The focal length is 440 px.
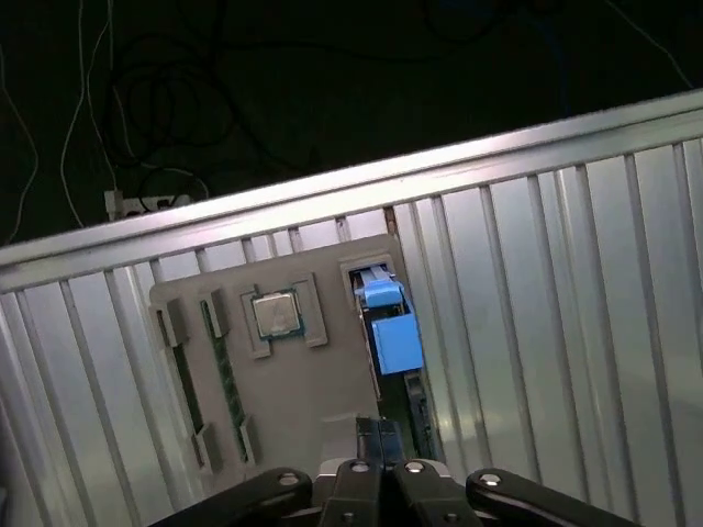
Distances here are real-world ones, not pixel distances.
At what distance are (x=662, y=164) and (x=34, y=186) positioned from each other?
1.424m

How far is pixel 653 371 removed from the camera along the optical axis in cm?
37.0

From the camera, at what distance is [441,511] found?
0.291 ft

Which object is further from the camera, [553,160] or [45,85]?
[45,85]

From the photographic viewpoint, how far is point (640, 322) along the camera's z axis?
36.5 centimetres

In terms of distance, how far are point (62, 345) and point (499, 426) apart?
1.260ft

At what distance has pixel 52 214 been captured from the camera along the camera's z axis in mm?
1200

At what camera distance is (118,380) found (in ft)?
1.222

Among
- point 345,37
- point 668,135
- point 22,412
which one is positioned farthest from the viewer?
point 345,37

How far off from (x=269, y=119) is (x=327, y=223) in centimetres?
89.4

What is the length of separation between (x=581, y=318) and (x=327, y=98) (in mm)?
955

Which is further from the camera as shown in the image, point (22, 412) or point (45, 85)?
point (45, 85)

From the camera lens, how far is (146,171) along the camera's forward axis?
1.176 m

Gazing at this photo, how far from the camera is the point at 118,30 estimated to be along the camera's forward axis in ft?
3.721

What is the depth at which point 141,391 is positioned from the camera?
0.375 m

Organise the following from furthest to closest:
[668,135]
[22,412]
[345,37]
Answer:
1. [345,37]
2. [22,412]
3. [668,135]

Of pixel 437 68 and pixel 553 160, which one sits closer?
pixel 553 160

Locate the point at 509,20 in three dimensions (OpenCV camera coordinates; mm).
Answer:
(410, -648, 1118)

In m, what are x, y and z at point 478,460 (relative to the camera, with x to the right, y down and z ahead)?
(0.112, 0.169, 0.380)

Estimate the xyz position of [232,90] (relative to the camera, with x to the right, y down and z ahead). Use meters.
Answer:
(-0.316, -0.473, 1.143)

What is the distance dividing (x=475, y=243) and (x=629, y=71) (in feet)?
3.671

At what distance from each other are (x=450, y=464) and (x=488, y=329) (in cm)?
12.5

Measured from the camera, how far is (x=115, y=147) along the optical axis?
117.3cm
